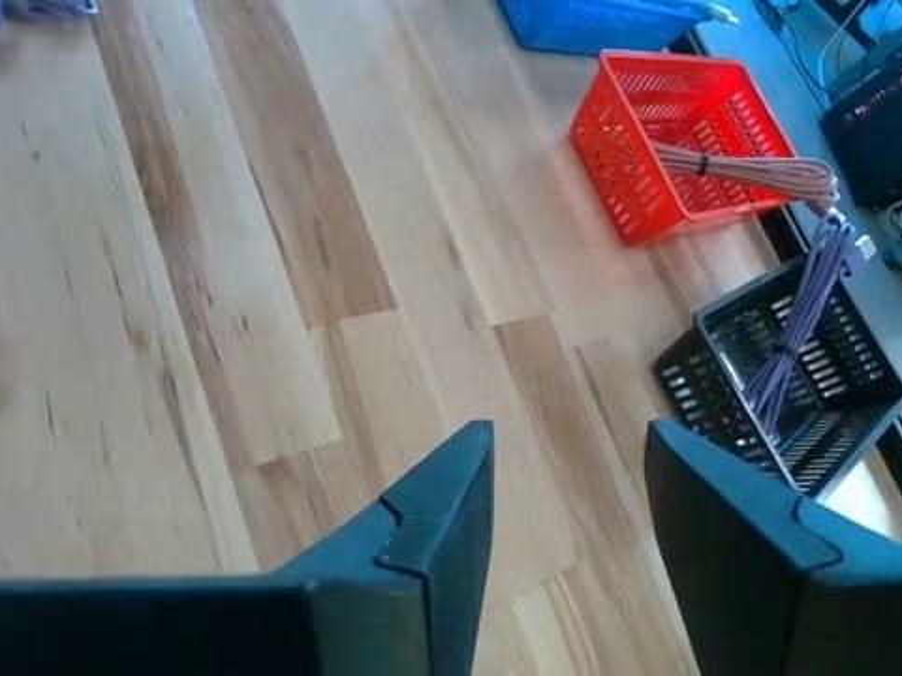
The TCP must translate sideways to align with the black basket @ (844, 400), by 205 millimeters to the right.
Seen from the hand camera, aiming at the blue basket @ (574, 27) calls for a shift up.
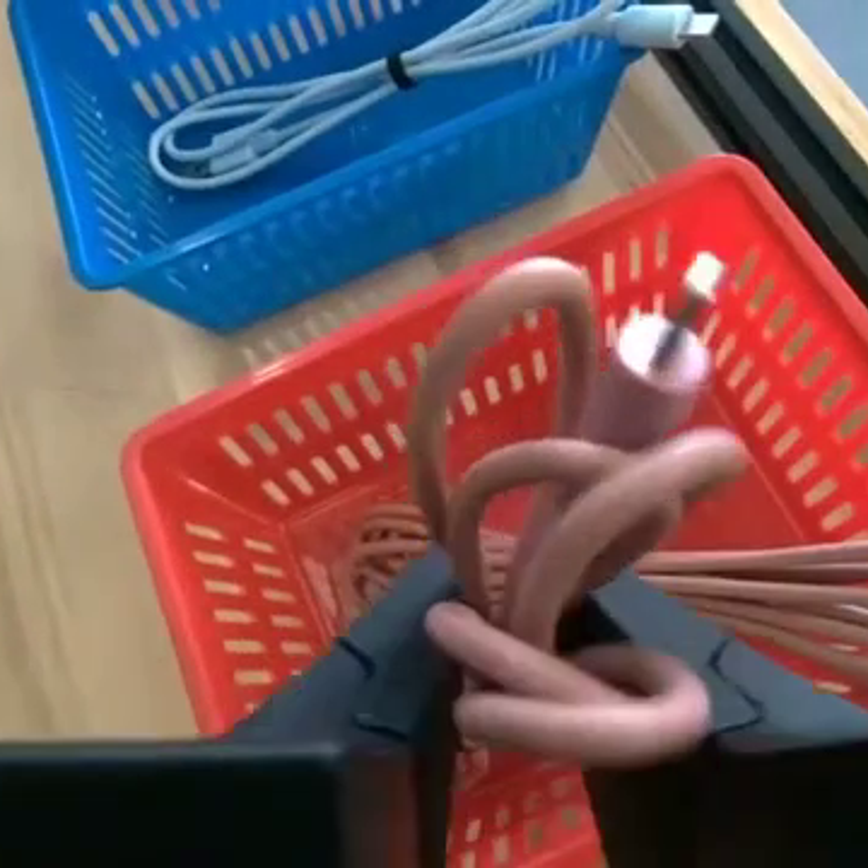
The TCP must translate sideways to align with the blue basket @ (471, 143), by 4 millimeters to the left.
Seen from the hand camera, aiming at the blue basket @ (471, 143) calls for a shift up.
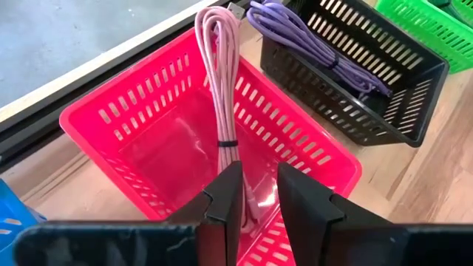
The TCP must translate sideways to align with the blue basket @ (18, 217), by 113 millimeters to the left.
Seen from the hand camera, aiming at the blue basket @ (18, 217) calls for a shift down.
